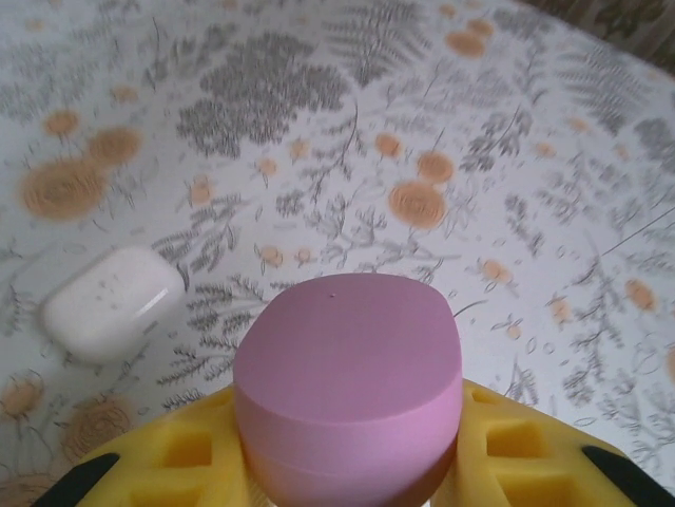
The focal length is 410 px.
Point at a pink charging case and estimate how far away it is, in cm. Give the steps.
Location: (348, 367)
Endpoints: (234, 390), (461, 390)
Span in the image = 461 - 234 = 227 px
Actual span ≈ 3.7 cm
Depth = focal length * actual span / span in the image = 410 * 3.7 / 227 = 6.7 cm
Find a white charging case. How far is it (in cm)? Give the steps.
Location: (103, 312)
Endpoints: (85, 268), (144, 341)
Span in the image = sqrt((144 - 85)^2 + (341 - 268)^2) = 94 px
Actual span ≈ 4.6 cm
Depth = focal length * actual span / span in the image = 410 * 4.6 / 94 = 20.1 cm
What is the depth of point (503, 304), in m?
0.253
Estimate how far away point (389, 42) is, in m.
0.377
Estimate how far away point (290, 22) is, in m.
0.367
